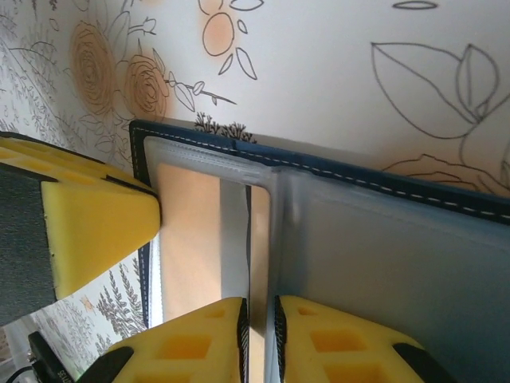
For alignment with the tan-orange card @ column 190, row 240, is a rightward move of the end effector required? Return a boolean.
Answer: False
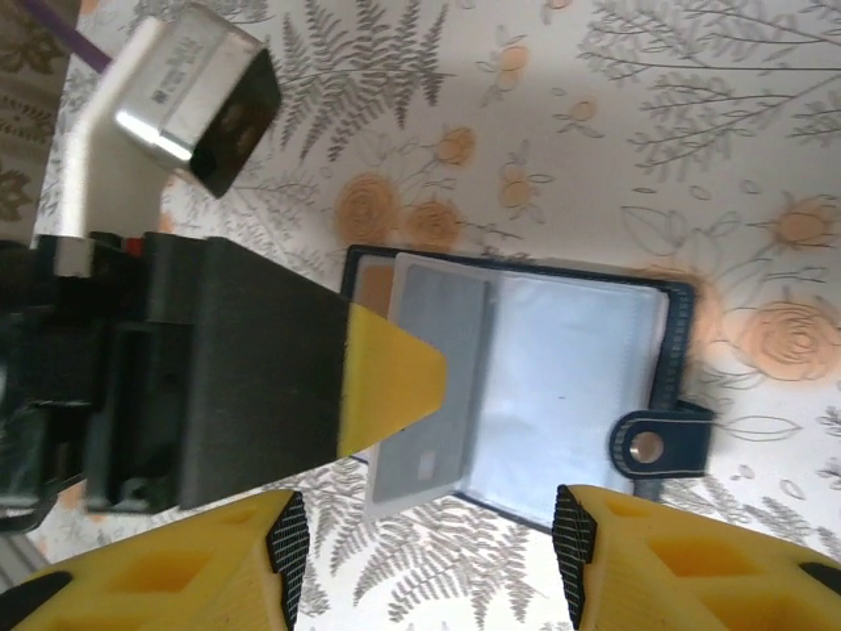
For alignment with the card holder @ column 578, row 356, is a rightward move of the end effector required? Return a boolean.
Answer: True
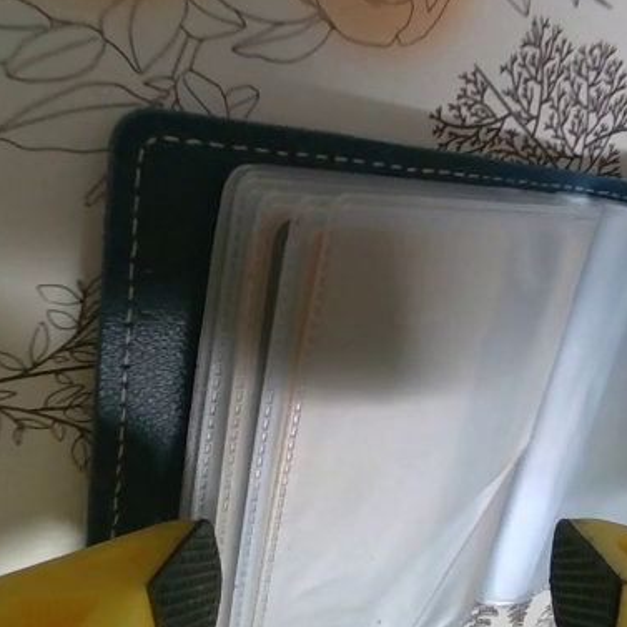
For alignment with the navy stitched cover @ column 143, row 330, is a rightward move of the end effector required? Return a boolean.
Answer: False
